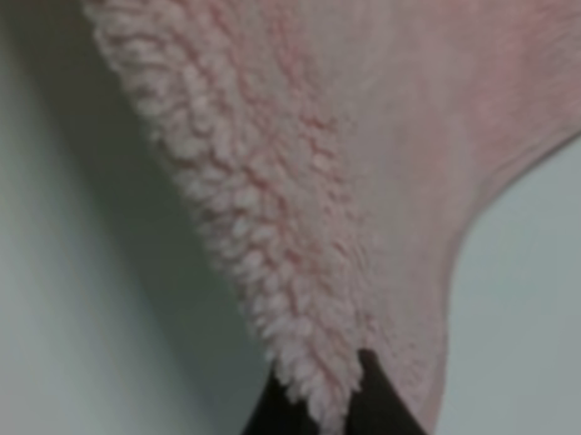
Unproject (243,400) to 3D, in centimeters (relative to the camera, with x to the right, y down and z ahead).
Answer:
(-1.5, 5.8, 24.3)

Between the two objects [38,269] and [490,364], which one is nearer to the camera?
[38,269]

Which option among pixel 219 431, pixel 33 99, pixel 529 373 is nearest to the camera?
pixel 33 99

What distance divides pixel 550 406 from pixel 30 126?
0.21 m

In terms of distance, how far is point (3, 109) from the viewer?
20.4cm

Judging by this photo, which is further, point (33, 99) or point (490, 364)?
point (490, 364)

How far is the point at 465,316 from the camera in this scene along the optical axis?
0.27m

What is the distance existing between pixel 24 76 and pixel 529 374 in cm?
20.1

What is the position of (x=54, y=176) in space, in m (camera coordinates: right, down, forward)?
(-0.065, -0.011, 0.211)

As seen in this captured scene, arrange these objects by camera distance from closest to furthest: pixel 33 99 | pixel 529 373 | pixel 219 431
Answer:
pixel 33 99 < pixel 219 431 < pixel 529 373

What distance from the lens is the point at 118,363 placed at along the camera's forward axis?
0.741ft

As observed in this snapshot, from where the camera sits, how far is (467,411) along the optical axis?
10.89 inches

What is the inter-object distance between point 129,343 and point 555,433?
0.544 feet

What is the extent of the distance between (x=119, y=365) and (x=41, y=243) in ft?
0.14

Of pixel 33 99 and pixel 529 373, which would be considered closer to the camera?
pixel 33 99

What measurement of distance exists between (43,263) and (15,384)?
1.46 inches

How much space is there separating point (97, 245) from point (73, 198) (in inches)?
0.59

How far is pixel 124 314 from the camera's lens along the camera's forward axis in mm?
224

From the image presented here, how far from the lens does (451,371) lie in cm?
26.9

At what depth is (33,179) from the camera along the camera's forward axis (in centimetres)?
21.0

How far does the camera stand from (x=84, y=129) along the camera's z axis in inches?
8.31

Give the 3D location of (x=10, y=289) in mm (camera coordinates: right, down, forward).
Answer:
(-78, 20, 214)

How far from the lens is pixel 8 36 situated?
0.659ft
